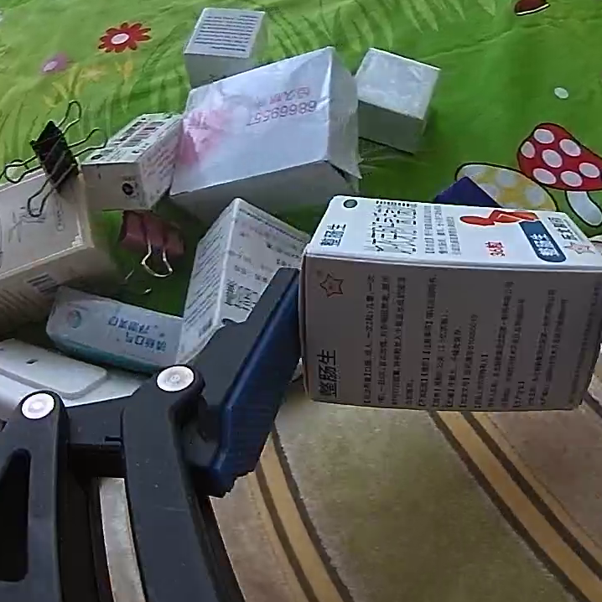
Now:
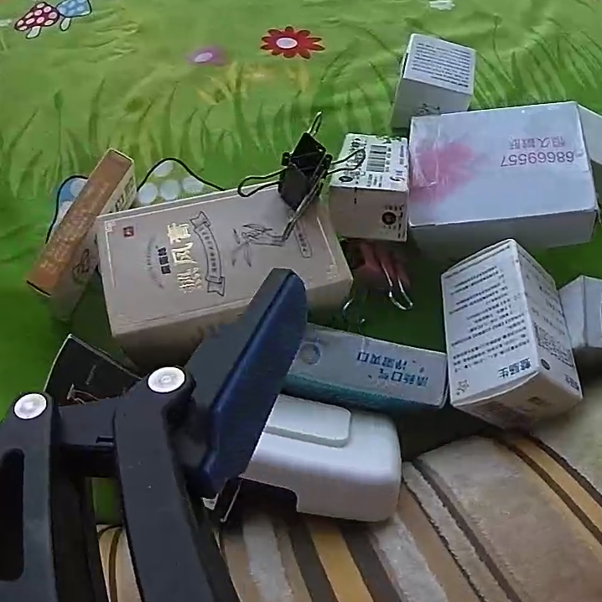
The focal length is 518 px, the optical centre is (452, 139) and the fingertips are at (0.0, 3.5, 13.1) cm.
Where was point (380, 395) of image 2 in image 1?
[122, 356]
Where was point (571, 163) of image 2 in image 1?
[312, 112]
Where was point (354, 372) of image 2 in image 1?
[105, 336]
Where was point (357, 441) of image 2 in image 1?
[92, 395]
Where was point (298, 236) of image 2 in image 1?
[56, 213]
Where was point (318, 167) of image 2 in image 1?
[53, 150]
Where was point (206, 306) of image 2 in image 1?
out of view
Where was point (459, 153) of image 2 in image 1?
[219, 118]
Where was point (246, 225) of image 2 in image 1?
[21, 208]
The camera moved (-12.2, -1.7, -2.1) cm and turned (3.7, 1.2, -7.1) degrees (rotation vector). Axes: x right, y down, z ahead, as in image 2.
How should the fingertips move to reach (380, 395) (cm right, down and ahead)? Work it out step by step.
Same point in image 1: (122, 356)
Lens distortion: too large to triangulate
Depth: about 18.2 cm
Right of the camera: about -2.8 cm
Down from the camera: about 9.9 cm
From the fingertips = (right, down, depth) - fingertips = (-2.8, 9.9, 18.2) - (0.0, 3.5, 13.1) = (-2.8, 6.4, 5.1) cm
Between the fingers? no
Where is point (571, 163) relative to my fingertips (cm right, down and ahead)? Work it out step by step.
Same point in image 1: (312, 112)
Lens distortion: small
Corrected for the turn = (312, 112) rotated by (-3.7, -1.2, 7.1) degrees = (303, 128)
Disparity in x = 303 - 571 = -268 px
Pixels from centre = 303 - 452 = -149 px
Depth = (focal length * move right - pixels from centre * move ahead) / disparity = (518 * (-12.2) - (-149) * (-2.1)) / (-268) = (-6319.6 - 312.9) / (-268) = -6632.5 / (-268) = 24.7 cm
Right of the camera = (x - centre x) * depth / focal length = (571 - 452) * 24.7 / 518 = 5.7 cm
Down from the camera = (y - centre y) * depth / focal length = (163 - 139) * 24.7 / 518 = 1.1 cm
From the fingertips = (right, down, depth) - fingertips = (5.7, 1.1, 24.7) - (0.0, 3.5, 13.1) = (5.7, -2.4, 11.6) cm
Between the fingers? no
